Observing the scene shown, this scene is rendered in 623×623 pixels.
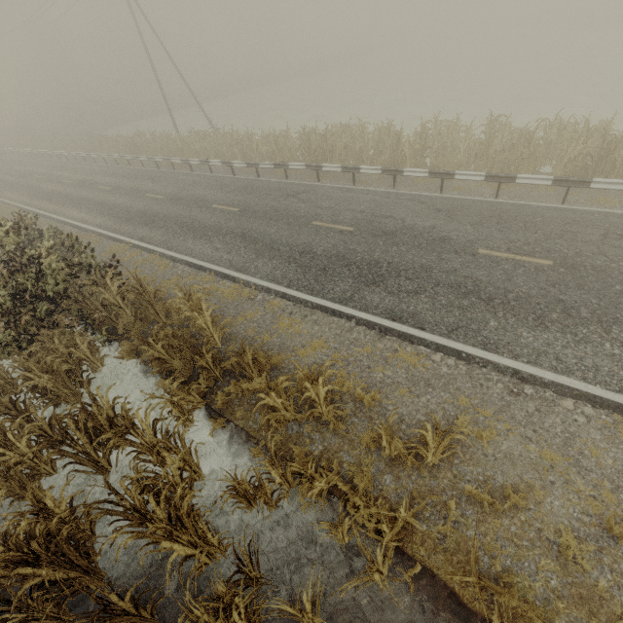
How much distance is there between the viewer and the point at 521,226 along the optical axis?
9.57m

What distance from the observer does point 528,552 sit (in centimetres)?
430

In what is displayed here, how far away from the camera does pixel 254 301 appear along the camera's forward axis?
371 inches

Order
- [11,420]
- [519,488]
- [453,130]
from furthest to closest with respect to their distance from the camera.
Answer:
[453,130] → [11,420] → [519,488]

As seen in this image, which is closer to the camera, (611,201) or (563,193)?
(611,201)

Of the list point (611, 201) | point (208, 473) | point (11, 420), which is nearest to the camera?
point (208, 473)

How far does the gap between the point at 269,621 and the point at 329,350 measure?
187 inches

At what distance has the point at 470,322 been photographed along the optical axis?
23.5 ft

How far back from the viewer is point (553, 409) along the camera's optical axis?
5.63 m

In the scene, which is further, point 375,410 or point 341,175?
point 341,175

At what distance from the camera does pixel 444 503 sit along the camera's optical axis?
16.0ft

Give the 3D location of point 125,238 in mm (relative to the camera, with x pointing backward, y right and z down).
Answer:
(-14117, -8448, -3331)

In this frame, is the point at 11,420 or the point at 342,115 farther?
the point at 342,115

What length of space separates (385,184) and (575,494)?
41.9ft

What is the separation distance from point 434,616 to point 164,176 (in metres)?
23.4

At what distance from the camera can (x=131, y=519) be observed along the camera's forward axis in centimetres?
505

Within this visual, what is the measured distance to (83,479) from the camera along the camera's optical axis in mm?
6516
